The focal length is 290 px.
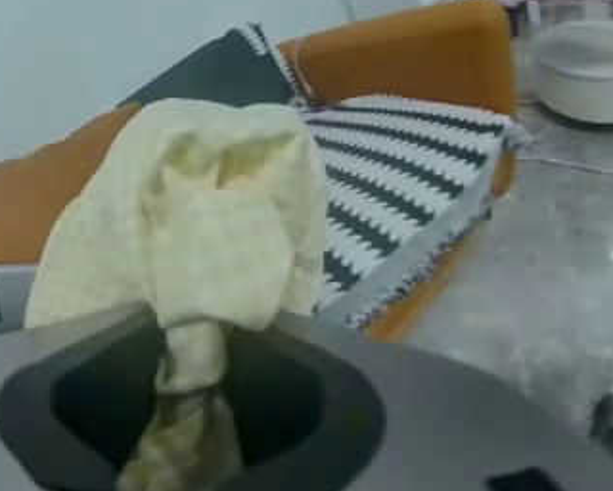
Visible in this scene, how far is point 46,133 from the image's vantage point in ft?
1.577

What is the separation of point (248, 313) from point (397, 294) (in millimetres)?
304

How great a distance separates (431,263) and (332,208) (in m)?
0.158

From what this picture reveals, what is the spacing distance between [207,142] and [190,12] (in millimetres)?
793

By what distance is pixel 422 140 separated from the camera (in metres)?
0.470

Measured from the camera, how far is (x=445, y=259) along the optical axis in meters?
0.390

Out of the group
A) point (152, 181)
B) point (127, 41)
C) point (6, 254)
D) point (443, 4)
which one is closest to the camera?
point (152, 181)

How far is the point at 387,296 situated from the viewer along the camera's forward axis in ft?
1.181

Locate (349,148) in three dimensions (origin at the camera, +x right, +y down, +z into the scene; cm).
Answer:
(8.4, -16.9, 52.5)

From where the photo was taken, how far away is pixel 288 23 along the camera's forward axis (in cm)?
75.9

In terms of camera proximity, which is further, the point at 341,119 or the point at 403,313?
the point at 341,119

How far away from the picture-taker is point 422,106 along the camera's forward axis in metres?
0.520

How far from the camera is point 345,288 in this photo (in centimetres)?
36.9

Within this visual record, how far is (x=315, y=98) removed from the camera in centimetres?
71.4

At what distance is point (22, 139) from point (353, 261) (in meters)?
0.782

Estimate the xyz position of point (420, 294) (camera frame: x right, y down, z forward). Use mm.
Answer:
(141, 62, 386)

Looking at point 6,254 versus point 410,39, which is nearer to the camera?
point 6,254
